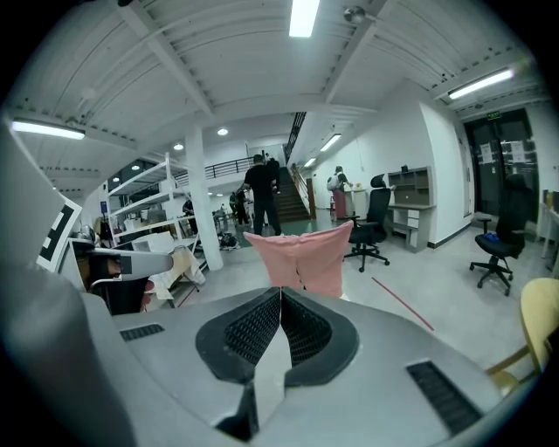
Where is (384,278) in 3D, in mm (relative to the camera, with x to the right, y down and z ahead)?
(1193, 634, 1227)

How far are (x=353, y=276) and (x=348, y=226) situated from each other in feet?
3.767

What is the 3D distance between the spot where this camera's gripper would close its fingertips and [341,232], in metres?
0.599

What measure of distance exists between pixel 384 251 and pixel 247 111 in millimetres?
3205

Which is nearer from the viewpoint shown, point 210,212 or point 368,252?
point 368,252

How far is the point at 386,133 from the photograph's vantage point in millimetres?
1892

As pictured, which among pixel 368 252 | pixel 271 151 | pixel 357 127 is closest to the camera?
pixel 368 252

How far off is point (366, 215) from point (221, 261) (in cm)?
333.4

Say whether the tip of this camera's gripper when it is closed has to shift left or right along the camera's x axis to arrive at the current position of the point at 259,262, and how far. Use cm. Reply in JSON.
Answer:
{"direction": "left", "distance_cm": 36.0}

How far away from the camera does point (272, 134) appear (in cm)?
674.8

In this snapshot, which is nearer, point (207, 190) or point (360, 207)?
point (207, 190)

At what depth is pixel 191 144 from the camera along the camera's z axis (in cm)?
176.8

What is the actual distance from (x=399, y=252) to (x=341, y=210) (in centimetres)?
194.4

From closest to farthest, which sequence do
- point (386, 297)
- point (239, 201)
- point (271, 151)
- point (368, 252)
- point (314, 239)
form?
point (314, 239)
point (386, 297)
point (368, 252)
point (239, 201)
point (271, 151)

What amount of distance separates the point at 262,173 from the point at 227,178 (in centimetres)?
587.2

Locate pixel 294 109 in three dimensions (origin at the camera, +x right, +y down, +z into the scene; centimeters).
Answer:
(24.5, -200.5, 191.1)

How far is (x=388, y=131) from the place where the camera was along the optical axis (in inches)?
72.29

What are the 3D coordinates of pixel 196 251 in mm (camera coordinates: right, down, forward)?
(-1705, 565, 2370)

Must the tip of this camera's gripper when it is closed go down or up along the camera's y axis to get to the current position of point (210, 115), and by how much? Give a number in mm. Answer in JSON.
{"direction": "up", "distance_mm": 1843}

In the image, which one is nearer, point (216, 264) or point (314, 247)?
point (314, 247)

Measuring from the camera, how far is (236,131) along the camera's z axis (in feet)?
20.891

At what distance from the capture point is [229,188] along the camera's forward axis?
755.3 centimetres

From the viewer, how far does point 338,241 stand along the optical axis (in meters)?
0.653

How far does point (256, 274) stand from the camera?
1.859 metres

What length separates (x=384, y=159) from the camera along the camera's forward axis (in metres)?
2.168

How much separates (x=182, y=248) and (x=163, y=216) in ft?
4.482

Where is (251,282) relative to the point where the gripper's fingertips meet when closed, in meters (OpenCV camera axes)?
(-0.396, 0.752, 1.572)
